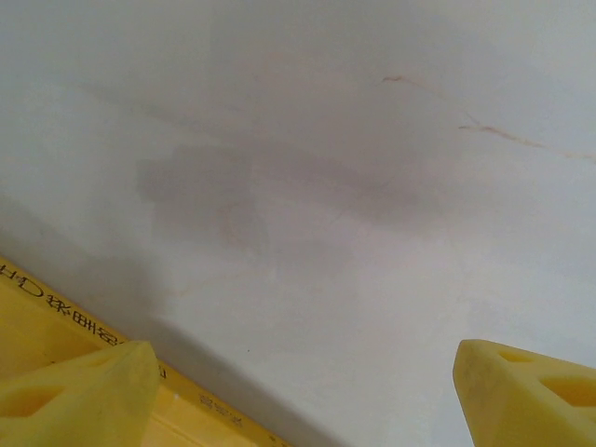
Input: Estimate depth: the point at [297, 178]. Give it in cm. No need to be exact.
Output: 11
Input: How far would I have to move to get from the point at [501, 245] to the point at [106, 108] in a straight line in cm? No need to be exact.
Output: 14
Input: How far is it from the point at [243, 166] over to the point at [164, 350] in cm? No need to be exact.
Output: 6
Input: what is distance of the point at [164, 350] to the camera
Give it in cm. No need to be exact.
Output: 11
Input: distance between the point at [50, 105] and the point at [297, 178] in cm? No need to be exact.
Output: 7
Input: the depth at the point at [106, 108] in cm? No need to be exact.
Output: 10
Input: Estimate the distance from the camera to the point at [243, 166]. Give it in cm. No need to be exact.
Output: 11
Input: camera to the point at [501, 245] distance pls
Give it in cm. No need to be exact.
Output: 13
